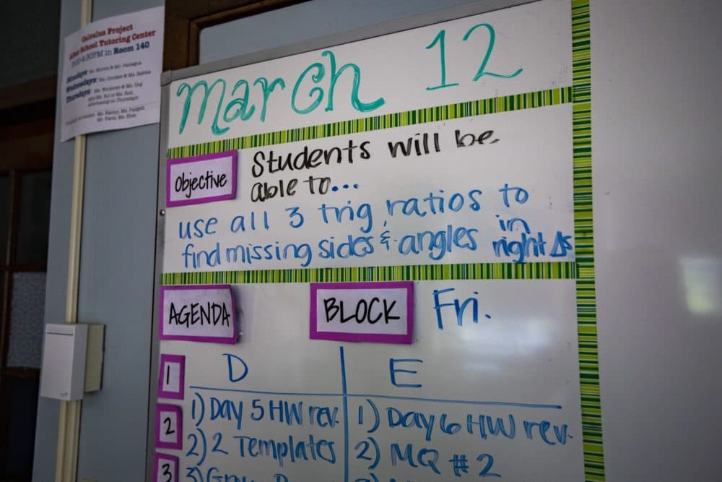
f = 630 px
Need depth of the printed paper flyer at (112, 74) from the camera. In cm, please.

Depth: 133.4 cm.

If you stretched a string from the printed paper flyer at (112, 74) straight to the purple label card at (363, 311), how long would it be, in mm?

768 mm

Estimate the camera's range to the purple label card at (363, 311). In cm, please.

I'd estimate 102.7 cm.

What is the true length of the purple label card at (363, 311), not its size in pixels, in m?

close to 0.167 m

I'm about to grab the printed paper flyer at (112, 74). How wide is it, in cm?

Best guess: 22.8 cm.

